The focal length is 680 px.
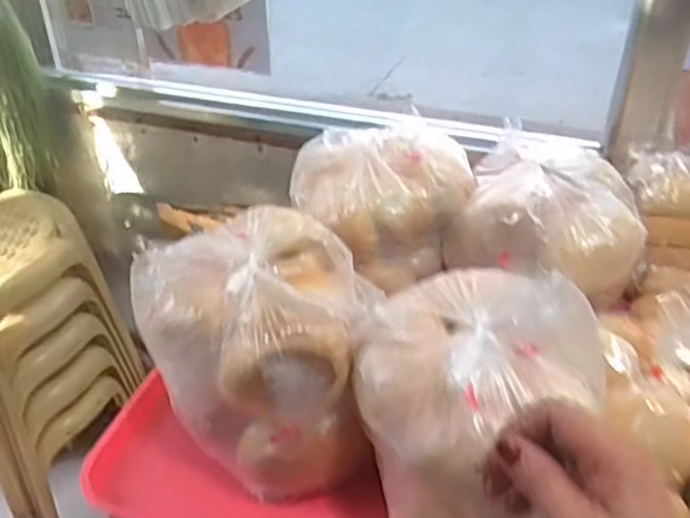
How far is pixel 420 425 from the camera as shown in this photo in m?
0.526

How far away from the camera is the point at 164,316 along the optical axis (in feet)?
1.992

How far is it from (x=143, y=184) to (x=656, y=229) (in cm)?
86.7

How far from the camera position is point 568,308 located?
54.3 centimetres

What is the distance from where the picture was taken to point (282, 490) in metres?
0.620

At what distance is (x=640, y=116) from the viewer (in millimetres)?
878

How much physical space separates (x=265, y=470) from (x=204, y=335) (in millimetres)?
137

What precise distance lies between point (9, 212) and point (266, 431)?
2.504 ft

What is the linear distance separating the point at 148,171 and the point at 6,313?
13.90 inches

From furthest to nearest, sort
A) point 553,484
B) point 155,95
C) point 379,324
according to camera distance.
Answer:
point 155,95, point 379,324, point 553,484

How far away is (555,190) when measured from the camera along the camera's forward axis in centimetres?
75.7

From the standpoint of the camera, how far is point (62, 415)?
1178mm

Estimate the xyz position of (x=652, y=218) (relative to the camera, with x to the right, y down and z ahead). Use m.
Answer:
(0.368, -0.048, 0.801)

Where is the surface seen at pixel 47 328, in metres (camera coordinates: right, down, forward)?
(-0.471, 0.110, 1.083)

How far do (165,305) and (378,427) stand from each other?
0.219m

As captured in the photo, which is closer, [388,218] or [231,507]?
[231,507]

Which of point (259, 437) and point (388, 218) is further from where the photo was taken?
point (388, 218)

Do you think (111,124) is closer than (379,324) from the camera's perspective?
No

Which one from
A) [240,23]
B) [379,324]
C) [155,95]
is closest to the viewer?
[379,324]

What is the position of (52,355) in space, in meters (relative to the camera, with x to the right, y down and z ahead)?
(-0.475, 0.157, 1.111)

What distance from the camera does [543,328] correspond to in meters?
0.539

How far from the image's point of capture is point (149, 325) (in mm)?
628

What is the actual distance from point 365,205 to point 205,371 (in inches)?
10.34
